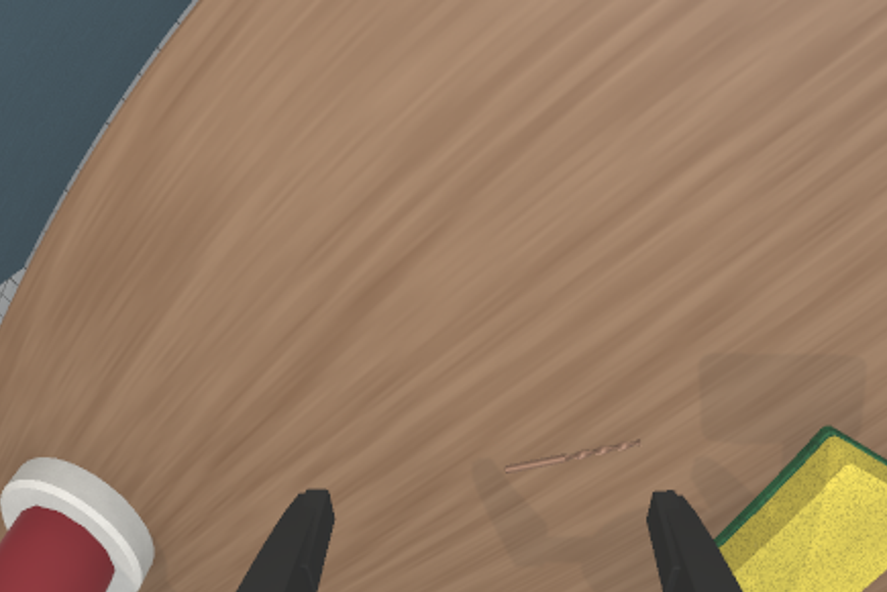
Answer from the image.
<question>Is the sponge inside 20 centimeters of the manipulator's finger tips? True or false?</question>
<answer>true</answer>
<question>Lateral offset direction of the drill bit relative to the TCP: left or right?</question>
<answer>right</answer>
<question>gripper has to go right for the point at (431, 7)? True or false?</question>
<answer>false</answer>
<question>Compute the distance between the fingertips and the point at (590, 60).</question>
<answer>about 12.6 centimeters</answer>
